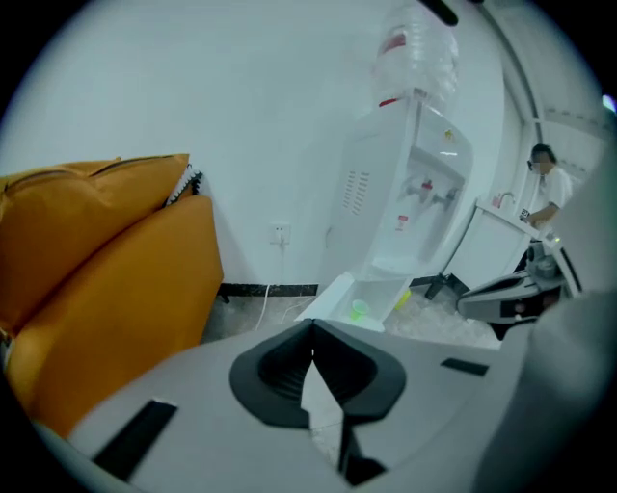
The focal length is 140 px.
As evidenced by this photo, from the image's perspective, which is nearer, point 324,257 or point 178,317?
point 178,317

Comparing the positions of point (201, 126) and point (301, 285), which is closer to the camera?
point (201, 126)

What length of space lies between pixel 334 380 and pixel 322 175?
21.38 inches

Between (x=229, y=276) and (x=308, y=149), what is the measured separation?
651mm

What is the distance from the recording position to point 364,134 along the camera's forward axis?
1.108 ft

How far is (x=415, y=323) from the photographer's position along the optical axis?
0.702 m

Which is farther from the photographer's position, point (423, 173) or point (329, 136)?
point (329, 136)

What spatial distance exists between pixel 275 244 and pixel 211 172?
36.6 cm

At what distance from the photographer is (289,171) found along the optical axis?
0.472 metres

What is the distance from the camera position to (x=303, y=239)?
617 millimetres

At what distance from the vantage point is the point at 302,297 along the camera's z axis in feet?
2.631

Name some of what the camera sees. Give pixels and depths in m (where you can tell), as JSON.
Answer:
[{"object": "orange cushion", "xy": [105, 288]}, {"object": "green cup", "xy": [359, 309], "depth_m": 0.615}, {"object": "water dispenser", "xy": [414, 183]}]

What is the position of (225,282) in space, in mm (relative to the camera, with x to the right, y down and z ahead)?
(-418, 185, 669)

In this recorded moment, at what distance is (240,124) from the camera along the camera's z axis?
1.190 feet

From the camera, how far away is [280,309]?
2.319 ft

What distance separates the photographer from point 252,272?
663mm

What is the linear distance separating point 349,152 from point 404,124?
235 millimetres

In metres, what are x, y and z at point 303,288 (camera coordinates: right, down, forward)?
(-0.025, 0.228, 0.768)
